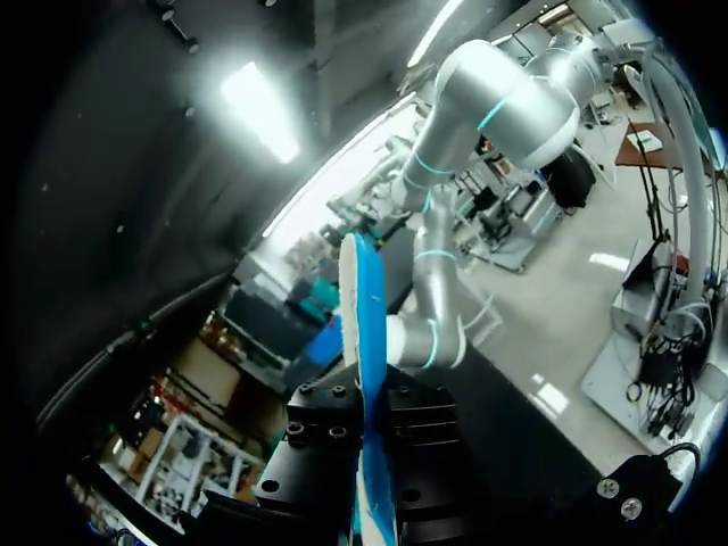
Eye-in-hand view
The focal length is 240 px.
### If I drew a straight line from the surface at <544, 266> to the surface at <316, 198>, how long would it be in feet? No need to be exact. Reply in plain English.
The distance separating the surface at <544, 266> and the surface at <316, 198> is roughly 13 feet.

### How far is the surface at <230, 253> from where the picture was taken in feet? No need to be exact. Reply in plain English.
The surface at <230, 253> appears at a camera distance of 14 feet.

### For this image, determine the depth of the surface at <544, 266>. I need it in feet. No need to be exact. Reply in plain English.
Looking through the camera, the surface at <544, 266> is about 5 feet away.

### From the viewpoint of this shot, is the surface at <531, 272> under 10 feet away? (yes/no)
Yes

### Tell me by how much the surface at <316, 198> is farther from the camera than the surface at <222, 207>. I need it in feet. No need to be exact. Reply in plain English.
The difference in camera distance, the surface at <316, 198> minus the surface at <222, 207>, is 4 feet.

### Find out if the surface at <460, 322> is farther than 0.8 feet from the camera
(yes/no)
Yes

### How far from the camera would you say the surface at <402, 152> is in feet? No need to be exact. Reply in plain English.
The scene depth at the surface at <402, 152> is 4 feet.

